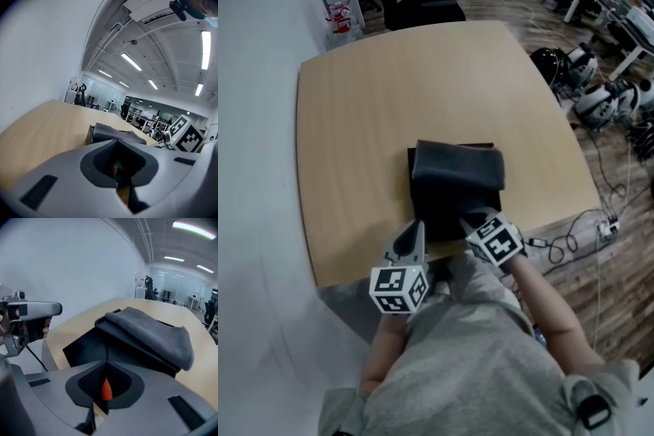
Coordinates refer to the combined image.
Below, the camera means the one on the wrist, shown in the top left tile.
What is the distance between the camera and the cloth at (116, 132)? ~0.31 m.
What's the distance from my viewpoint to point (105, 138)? ~0.24 m.
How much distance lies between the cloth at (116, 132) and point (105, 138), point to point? ~0.09 m.
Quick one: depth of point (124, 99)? ~5.41 m.
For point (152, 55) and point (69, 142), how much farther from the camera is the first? ~1.80 m.
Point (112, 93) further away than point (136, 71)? Yes.
